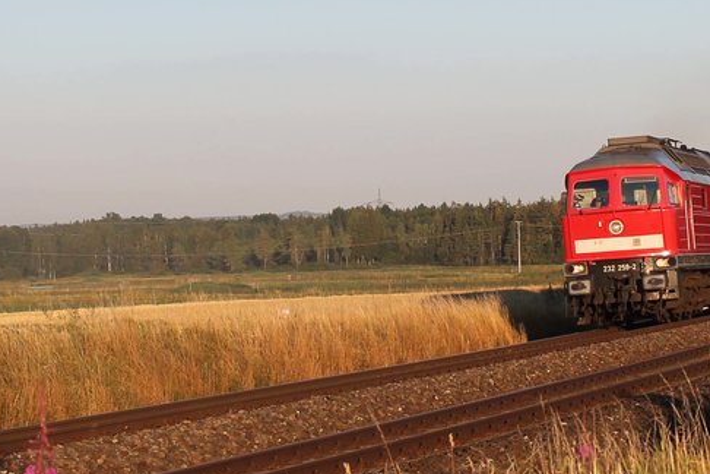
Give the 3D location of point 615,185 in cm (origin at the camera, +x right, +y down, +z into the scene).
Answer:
(555, -108, 2683)

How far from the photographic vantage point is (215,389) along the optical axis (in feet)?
67.0

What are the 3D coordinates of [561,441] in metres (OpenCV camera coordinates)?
(1.81, 1.77, 11.22)

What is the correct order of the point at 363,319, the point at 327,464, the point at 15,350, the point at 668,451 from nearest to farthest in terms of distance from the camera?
the point at 668,451 → the point at 327,464 → the point at 15,350 → the point at 363,319

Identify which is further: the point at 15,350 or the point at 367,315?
the point at 367,315

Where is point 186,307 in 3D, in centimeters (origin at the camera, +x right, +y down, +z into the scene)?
(-475, 198, 3789)

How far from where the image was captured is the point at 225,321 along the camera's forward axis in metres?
25.5

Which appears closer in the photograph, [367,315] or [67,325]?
[67,325]

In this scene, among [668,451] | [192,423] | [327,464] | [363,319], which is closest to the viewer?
[668,451]

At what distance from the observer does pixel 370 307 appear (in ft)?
94.9

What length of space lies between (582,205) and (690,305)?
11.8ft

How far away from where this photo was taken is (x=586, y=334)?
26.5 meters

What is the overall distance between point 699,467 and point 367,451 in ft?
20.8

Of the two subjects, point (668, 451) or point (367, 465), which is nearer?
point (668, 451)

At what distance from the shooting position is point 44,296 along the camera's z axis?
271ft

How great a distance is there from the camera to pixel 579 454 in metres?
8.77

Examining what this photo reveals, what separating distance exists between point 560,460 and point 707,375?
31.5ft

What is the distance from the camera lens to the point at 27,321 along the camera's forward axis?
28.8 m

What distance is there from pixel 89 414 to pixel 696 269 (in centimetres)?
1521

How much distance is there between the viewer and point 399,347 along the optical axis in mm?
24888

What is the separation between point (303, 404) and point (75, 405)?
3507 mm

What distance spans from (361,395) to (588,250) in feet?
35.3

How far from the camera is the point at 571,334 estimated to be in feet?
90.5
